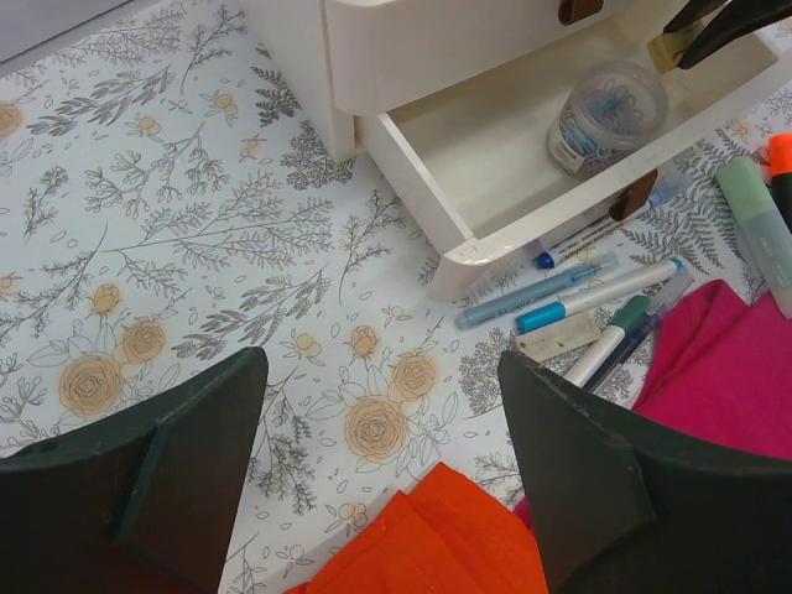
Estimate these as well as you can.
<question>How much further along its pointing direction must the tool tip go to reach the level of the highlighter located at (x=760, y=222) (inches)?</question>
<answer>roughly 6.8 in</answer>
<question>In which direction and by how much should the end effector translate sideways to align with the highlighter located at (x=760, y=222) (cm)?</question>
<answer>right by 25.7 cm</answer>
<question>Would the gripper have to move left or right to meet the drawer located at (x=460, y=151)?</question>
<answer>right</answer>
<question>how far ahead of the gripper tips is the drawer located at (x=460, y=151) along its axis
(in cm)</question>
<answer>roughly 23.2 cm</answer>
